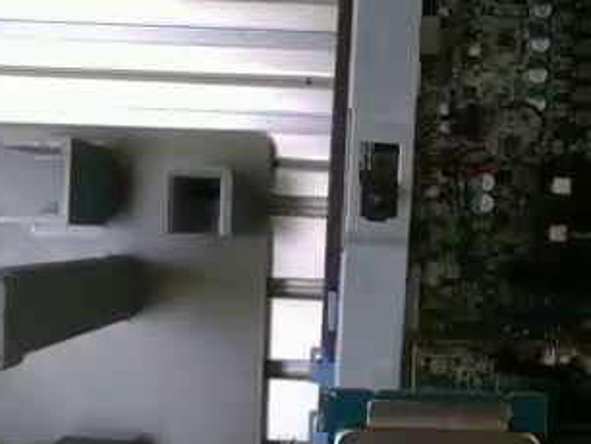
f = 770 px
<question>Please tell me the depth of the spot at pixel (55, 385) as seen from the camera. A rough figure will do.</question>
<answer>15 inches</answer>
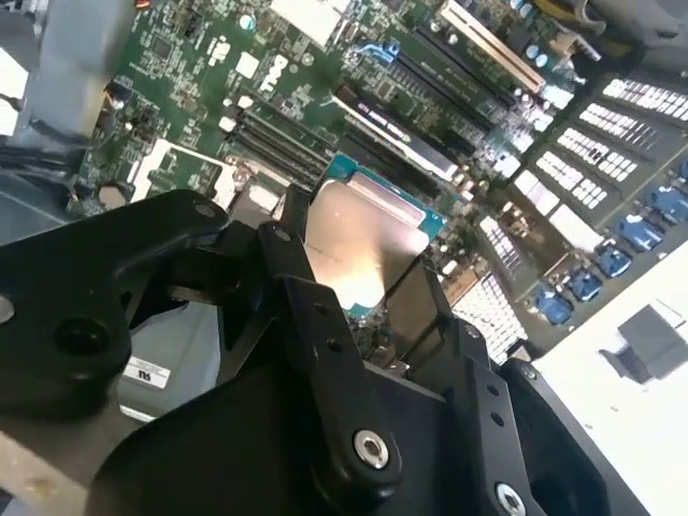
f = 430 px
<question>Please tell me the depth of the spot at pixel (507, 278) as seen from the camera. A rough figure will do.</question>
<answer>11 inches</answer>
